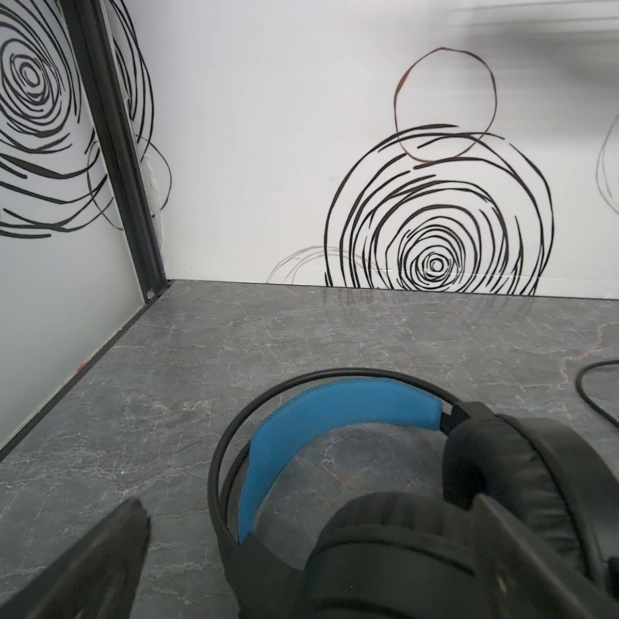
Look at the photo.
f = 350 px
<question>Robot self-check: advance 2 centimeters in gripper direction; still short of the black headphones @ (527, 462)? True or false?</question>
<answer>true</answer>
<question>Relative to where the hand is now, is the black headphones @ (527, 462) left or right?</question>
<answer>Right, judging by the image.</answer>
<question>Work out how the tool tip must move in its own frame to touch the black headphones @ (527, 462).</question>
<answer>It's 9.4 centimeters to the right, 3.1 centimeters down and 4.2 centimeters forward in the gripper's frame.</answer>
